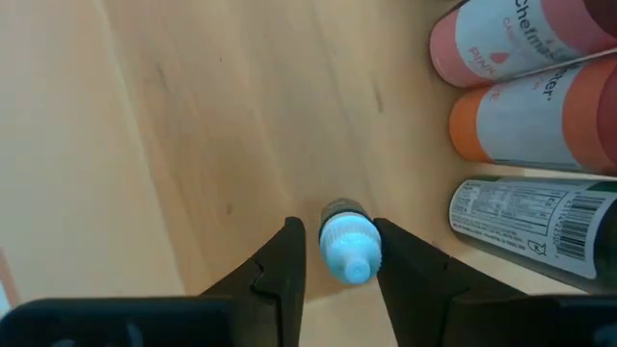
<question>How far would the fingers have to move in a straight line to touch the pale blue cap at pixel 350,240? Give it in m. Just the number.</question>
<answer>0.026</answer>
